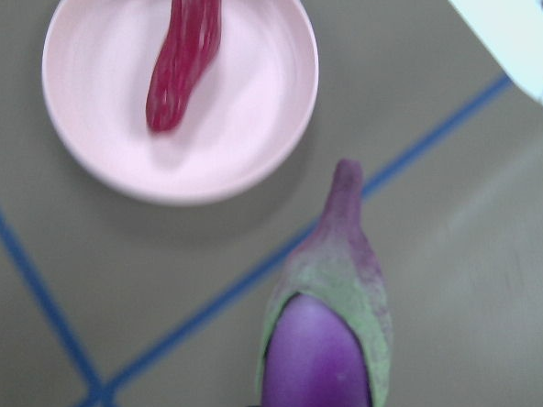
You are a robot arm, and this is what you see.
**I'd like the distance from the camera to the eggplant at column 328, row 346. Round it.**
The eggplant at column 328, row 346 sits about 11 centimeters away.

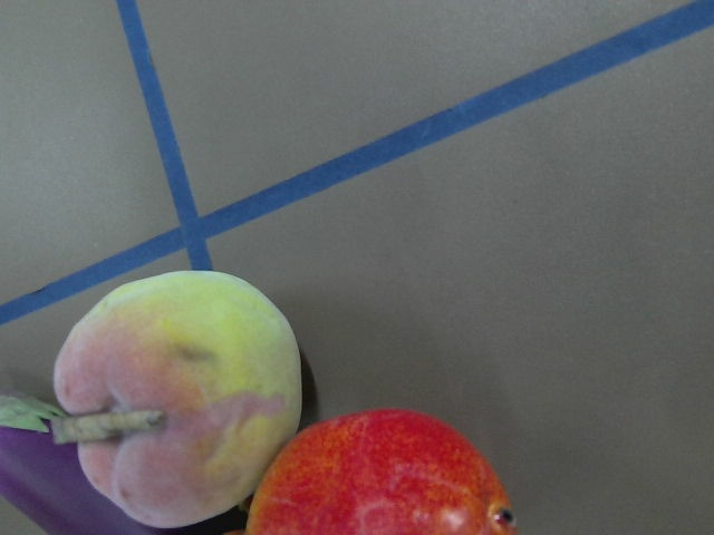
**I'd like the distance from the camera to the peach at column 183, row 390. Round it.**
The peach at column 183, row 390 sits about 15 centimeters away.

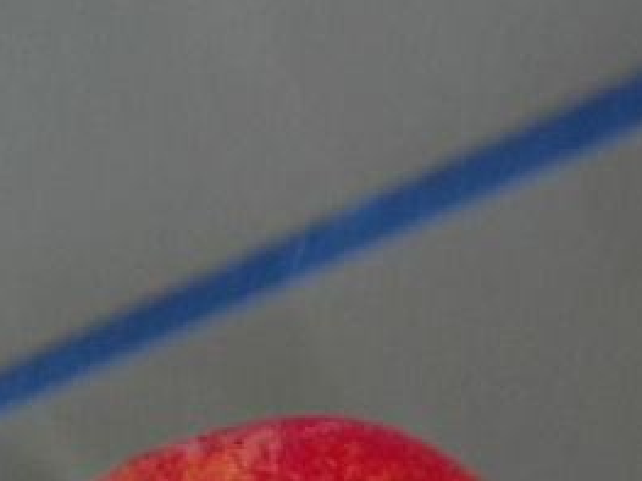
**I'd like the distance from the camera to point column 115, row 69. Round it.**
Point column 115, row 69 sits about 26 centimeters away.

